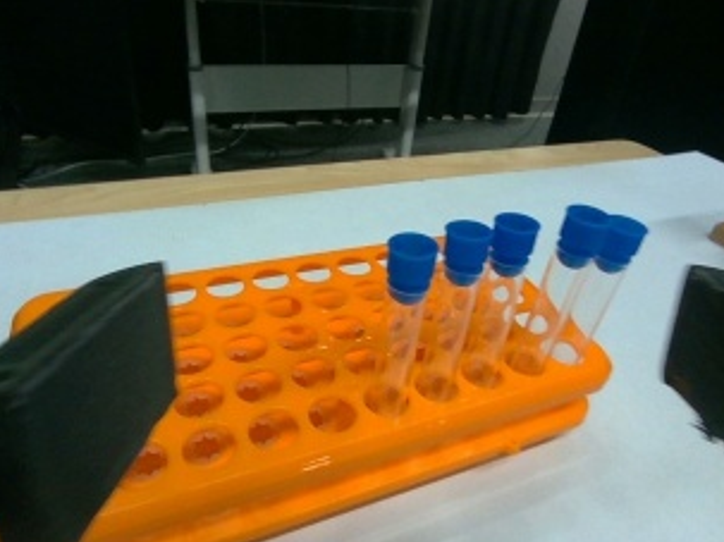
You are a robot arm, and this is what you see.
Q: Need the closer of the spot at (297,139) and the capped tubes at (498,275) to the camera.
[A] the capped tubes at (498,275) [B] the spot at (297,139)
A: [A] the capped tubes at (498,275)
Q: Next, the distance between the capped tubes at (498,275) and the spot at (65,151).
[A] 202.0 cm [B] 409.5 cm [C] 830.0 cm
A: [A] 202.0 cm
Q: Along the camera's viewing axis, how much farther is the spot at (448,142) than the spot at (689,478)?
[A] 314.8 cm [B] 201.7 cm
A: [B] 201.7 cm
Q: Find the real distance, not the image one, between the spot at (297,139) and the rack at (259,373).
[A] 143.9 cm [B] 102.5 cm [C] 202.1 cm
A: [C] 202.1 cm
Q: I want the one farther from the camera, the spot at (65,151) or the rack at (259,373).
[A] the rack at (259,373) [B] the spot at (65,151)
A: [B] the spot at (65,151)
